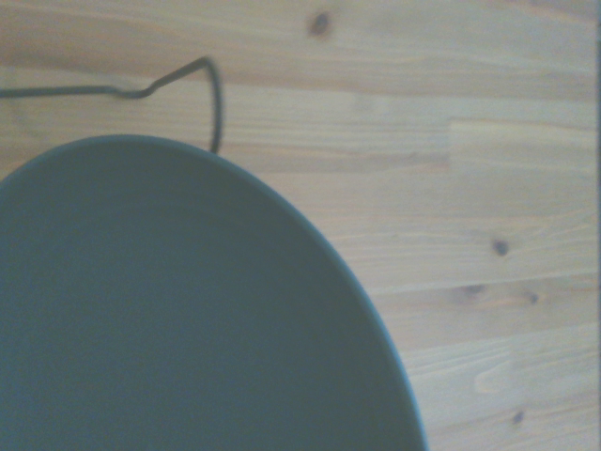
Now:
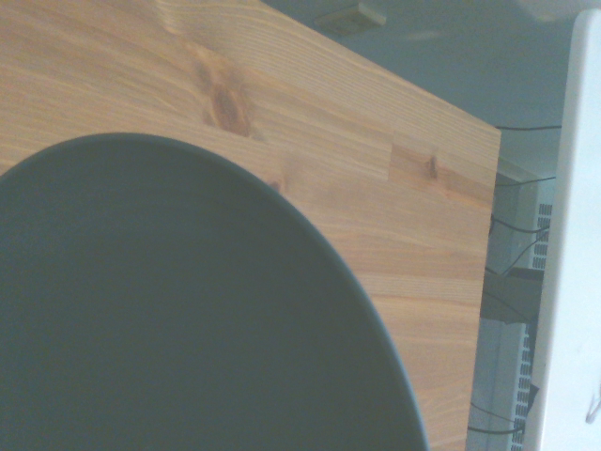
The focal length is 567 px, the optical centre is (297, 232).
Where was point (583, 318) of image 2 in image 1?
out of view
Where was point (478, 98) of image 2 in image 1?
out of view
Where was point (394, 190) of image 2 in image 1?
[462, 11]
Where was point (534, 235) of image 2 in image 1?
out of view
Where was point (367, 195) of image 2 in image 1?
[429, 18]
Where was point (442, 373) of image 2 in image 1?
[556, 198]
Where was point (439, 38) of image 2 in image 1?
out of view
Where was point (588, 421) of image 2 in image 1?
out of view
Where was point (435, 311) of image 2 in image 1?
[536, 134]
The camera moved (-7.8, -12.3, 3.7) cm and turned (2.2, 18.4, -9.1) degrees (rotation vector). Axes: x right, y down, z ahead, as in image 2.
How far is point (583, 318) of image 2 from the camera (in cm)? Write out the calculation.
Same point in image 1: out of view, so can't triangulate
Depth by eye ≈ 73.2 cm
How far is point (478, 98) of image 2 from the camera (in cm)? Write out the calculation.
Same point in image 1: out of view, so can't triangulate
Depth by eye ≈ 135.6 cm
